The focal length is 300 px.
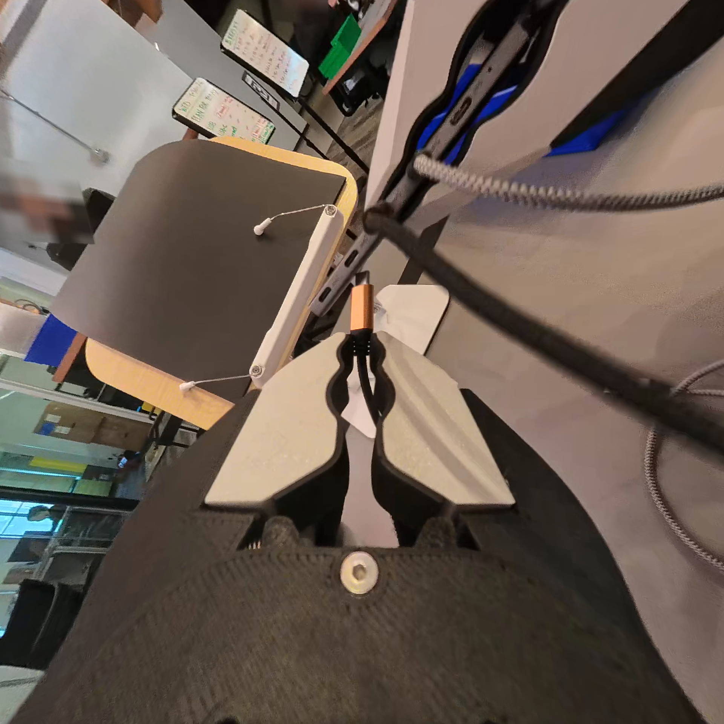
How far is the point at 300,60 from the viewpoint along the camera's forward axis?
1.366 meters

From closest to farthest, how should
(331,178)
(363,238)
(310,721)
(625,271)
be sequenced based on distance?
1. (310,721)
2. (363,238)
3. (625,271)
4. (331,178)

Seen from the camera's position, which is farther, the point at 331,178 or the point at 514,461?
the point at 331,178

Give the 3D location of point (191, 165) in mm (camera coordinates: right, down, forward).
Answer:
(-220, -254, 393)

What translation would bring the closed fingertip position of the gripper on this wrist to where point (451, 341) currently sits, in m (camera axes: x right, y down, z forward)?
(0.107, -0.014, 0.223)

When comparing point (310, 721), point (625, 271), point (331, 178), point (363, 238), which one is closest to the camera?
point (310, 721)

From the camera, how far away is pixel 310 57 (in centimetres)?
217.4

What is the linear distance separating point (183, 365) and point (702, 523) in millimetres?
428

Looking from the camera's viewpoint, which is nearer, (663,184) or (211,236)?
(663,184)

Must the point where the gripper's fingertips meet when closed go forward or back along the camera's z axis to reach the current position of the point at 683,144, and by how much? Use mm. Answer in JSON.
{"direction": "forward", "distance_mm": 116}

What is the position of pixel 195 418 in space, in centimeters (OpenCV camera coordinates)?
(-17.6, 6.0, 32.1)

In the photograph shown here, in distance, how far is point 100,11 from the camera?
10.150 ft

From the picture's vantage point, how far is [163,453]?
15.649 feet

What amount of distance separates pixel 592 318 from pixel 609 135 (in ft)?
0.701

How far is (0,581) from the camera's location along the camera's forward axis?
166.27 inches

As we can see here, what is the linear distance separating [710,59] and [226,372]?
53.6cm

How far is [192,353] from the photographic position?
0.331 meters

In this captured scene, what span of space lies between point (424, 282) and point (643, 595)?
378mm

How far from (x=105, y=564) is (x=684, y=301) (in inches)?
13.05

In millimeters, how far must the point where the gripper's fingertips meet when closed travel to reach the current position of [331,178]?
299

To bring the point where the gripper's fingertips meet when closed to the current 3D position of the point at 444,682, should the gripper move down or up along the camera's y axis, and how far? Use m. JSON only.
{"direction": "down", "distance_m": 0.052}

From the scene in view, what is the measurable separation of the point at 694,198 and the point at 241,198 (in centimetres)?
39.6

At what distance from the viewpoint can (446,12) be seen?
91 millimetres

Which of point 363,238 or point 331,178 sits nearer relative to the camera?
point 363,238

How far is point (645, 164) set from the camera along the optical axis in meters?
0.275

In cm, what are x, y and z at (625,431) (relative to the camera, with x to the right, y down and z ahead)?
(18.6, 4.9, 21.4)

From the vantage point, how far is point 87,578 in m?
4.516
